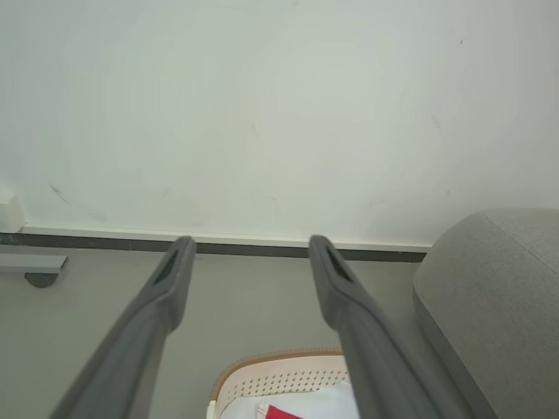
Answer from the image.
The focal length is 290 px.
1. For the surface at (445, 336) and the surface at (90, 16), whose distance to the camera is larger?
the surface at (445, 336)
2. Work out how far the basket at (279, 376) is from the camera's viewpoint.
0.451 metres
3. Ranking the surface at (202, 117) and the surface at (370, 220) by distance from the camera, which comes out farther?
the surface at (370, 220)
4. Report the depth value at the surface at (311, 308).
0.720 metres
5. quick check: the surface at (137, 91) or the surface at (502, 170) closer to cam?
the surface at (137, 91)
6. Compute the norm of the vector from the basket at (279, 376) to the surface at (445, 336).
0.356 metres
